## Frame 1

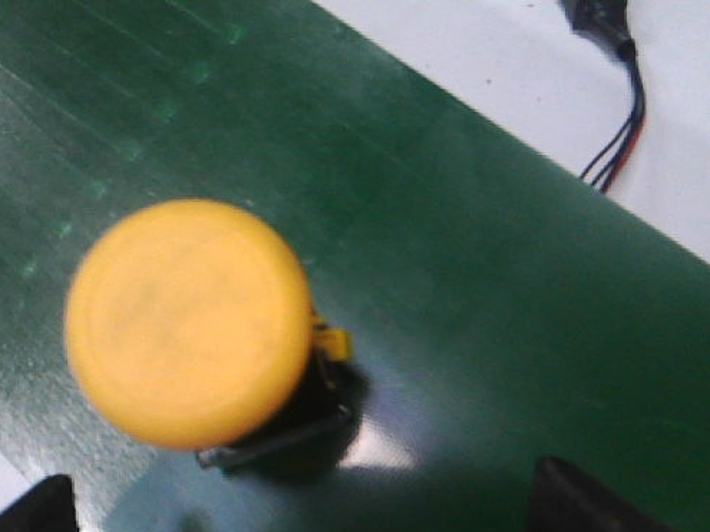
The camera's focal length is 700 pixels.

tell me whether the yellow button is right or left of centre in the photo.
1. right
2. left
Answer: 2. left
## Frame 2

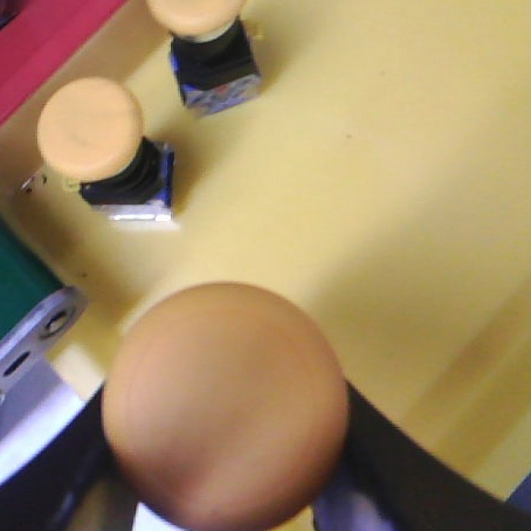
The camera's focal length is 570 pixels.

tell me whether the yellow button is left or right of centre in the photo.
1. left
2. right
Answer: 1. left
